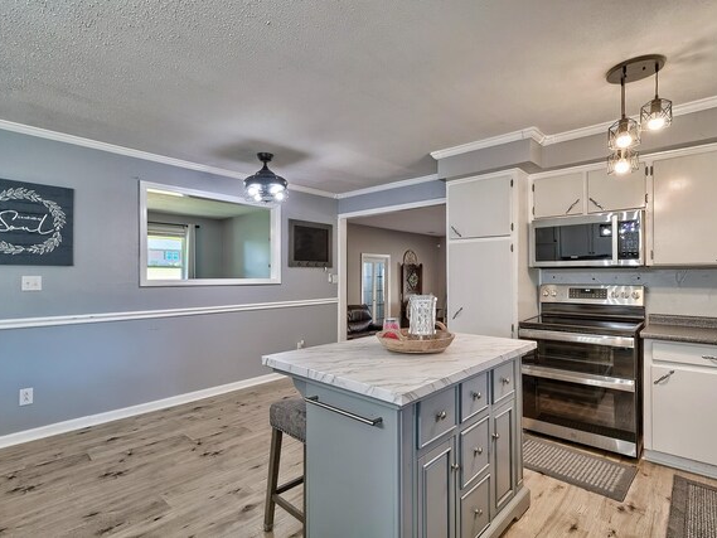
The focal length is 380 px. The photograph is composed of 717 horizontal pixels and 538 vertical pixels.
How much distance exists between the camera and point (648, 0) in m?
1.60

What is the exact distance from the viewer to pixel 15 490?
2253mm

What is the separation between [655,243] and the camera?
2866mm

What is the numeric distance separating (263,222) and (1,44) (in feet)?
14.9

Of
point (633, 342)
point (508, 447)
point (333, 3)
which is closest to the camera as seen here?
point (333, 3)

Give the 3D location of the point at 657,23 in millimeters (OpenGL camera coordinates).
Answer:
(1333, 1098, -1737)

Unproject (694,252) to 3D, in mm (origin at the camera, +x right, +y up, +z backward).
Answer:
(2352, 114, -2728)

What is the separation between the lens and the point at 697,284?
9.62ft

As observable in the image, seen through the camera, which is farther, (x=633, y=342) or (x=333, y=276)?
(x=333, y=276)

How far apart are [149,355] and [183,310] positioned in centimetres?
52

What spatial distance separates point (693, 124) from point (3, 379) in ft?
17.2

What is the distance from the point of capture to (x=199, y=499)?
2201 millimetres

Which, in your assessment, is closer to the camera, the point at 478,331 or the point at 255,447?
the point at 255,447

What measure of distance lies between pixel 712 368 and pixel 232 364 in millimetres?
4023

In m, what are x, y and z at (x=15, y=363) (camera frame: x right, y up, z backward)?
(-2.62, -0.72, -2.84)

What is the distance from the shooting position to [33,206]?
9.48ft

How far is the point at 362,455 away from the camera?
4.55 ft

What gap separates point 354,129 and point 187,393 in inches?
119

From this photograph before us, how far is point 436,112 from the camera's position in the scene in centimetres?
267

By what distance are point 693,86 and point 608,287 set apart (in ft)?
5.07

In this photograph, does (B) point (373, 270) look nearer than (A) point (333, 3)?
No

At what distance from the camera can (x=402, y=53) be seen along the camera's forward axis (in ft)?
6.42

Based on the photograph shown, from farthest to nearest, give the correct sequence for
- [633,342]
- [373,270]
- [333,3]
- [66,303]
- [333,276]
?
[373,270] → [333,276] → [66,303] → [633,342] → [333,3]
